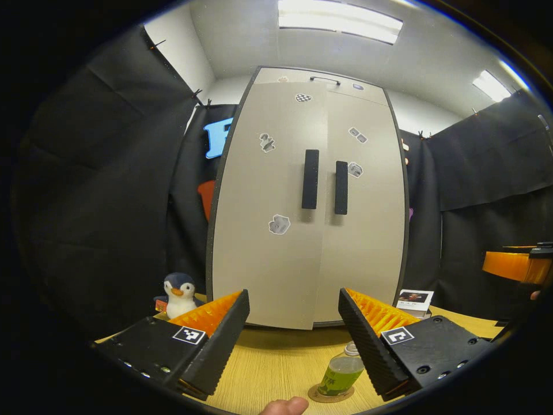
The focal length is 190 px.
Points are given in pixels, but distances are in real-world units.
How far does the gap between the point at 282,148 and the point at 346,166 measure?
152mm

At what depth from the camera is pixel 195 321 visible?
0.084 metres

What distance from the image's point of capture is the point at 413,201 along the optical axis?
40.16 inches

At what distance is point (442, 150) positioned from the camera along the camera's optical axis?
0.811m

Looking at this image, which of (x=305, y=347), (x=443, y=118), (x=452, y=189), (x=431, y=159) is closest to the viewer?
(x=305, y=347)

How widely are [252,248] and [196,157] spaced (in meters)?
1.067

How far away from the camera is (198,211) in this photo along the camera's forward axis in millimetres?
1098

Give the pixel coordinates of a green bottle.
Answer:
(343, 372)

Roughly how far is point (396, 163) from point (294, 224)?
35.3cm

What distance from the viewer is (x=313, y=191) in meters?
0.365

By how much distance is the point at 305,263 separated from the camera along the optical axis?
346 millimetres

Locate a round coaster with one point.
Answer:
(317, 395)

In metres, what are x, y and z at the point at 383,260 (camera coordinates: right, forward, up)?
(0.272, 0.404, -0.155)

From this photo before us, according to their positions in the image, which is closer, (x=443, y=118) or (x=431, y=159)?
(x=431, y=159)

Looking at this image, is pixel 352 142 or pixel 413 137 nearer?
pixel 352 142

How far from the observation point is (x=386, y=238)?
16.13 inches

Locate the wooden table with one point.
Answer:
(280,357)

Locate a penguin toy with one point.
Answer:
(180, 295)

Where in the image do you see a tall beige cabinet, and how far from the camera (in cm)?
[307, 207], 36.1 cm

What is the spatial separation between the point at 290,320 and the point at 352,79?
906mm

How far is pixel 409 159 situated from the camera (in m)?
1.027

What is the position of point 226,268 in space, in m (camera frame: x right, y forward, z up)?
(-0.110, 0.372, -0.147)
